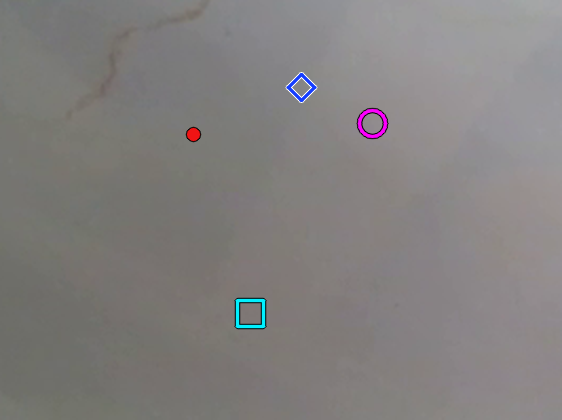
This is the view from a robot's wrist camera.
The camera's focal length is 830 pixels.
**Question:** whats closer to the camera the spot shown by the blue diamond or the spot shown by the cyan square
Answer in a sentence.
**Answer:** Weighing the spot shown by the blue diamond against the spot shown by the cyan square for camera distance, the nearer is the spot shown by the cyan square.

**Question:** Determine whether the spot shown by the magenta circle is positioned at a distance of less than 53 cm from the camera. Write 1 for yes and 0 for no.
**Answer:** 1

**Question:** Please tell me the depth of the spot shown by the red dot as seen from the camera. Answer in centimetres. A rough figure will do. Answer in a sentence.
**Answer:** Looking through the camera, the spot shown by the red dot is about 23 cm away.

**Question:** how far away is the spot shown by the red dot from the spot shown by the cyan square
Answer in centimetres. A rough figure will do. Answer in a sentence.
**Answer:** In the real scene, the spot shown by the cyan square and the spot shown by the red dot are separated by 5 cm, point to point.

